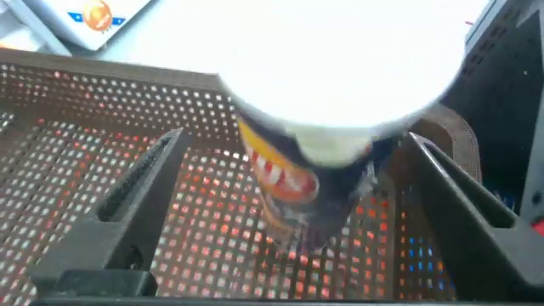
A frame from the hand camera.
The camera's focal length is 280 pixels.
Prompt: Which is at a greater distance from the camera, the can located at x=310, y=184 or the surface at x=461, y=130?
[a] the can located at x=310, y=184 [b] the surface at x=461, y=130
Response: b

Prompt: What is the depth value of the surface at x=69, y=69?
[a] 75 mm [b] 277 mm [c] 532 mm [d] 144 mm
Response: b

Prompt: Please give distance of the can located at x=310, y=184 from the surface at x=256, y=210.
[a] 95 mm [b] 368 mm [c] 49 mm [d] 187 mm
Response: d

